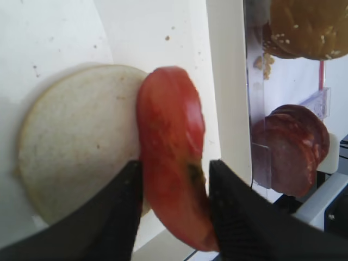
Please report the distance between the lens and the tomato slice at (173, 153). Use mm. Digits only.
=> 116
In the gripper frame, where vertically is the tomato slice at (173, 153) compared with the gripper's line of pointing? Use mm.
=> up 14
